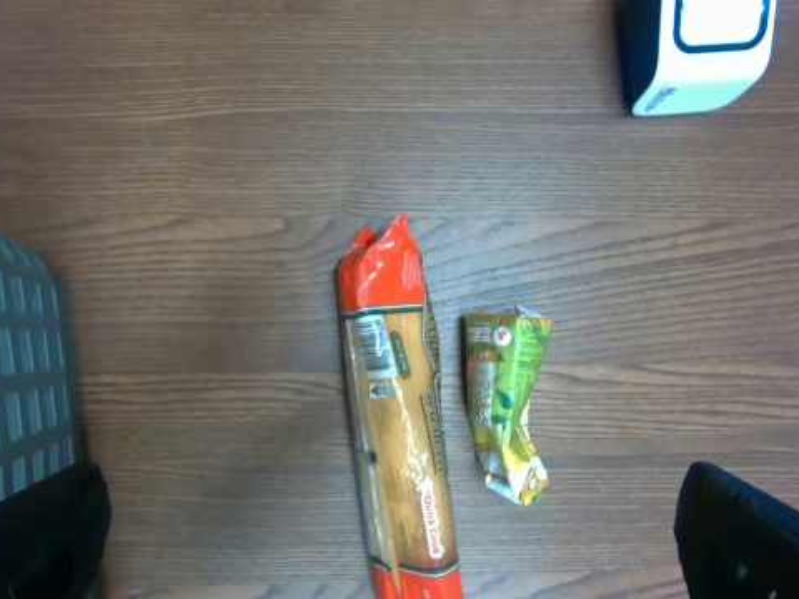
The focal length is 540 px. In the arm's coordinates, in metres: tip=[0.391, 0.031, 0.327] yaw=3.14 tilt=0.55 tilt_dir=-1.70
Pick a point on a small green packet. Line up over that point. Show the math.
Small green packet: at (505, 335)
Where the gripper would land: (350, 385)
Offset right in the image ≈ 0.106 m
Offset up in the image ≈ 0.036 m
Image right, in the arm's axes = (cos(yaw), sin(yaw)) = (cos(3.14), sin(3.14)) = (-1.000, 0.002)
Image up, in the arm's axes = (-sin(yaw), cos(yaw)) = (-0.002, -1.000)
Move = offset right * image right + offset up * image up = 0.106 * (-1.000, 0.002) + 0.036 * (-0.002, -1.000) = (-0.106, -0.036) m
Goal = tip + move = (0.391, 0.031) + (-0.106, -0.036) = (0.285, -0.005) m
Length of the move = sqrt((-0.106)^2 + (-0.036)^2) = 0.112 m
Lined up to begin with (within 0.02 m)? 0.112 >= 0.02, so no
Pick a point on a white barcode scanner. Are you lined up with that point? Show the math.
White barcode scanner: at (698, 42)
Where the gripper would land: (350, 385)
Offset right in the image ≈ 0.252 m
Offset up in the image ≈ 0.253 m
Image right, in the arm's axes = (cos(yaw), sin(yaw)) = (cos(3.14), sin(3.14)) = (-1.000, 0.002)
Image up, in the arm's axes = (-sin(yaw), cos(yaw)) = (-0.002, -1.000)
Move = offset right * image right + offset up * image up = 0.252 * (-1.000, 0.002) + 0.253 * (-0.002, -1.000) = (-0.253, -0.252) m
Goal = tip + move = (0.391, 0.031) + (-0.253, -0.252) = (0.138, -0.221) m
Length of the move = sqrt((-0.253)^2 + (-0.252)^2) = 0.357 m
Lined up (within 0.02 m)? 0.357 >= 0.02, so no
